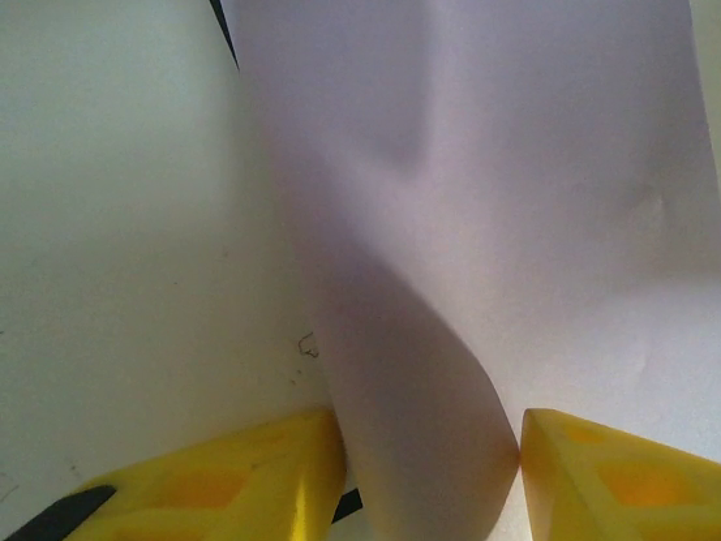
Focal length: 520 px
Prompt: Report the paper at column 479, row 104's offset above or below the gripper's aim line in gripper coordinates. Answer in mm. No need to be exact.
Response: 53 mm up

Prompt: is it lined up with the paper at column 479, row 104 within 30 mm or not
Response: nope

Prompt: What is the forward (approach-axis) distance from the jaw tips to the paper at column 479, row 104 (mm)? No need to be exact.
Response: about 28 mm

